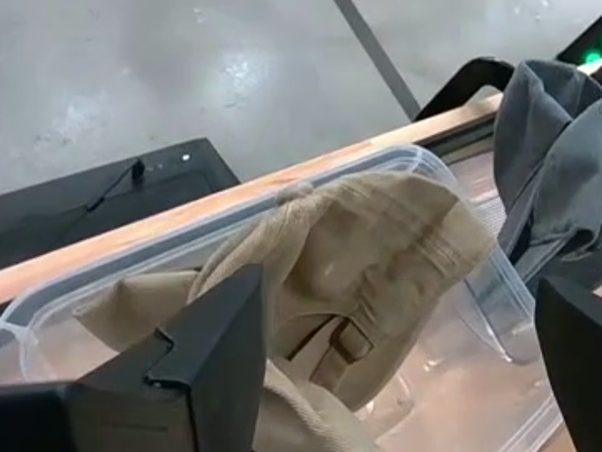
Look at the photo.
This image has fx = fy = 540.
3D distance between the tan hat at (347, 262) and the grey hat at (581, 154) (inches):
6.7
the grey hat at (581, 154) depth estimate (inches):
12.7
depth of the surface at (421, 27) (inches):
74.0
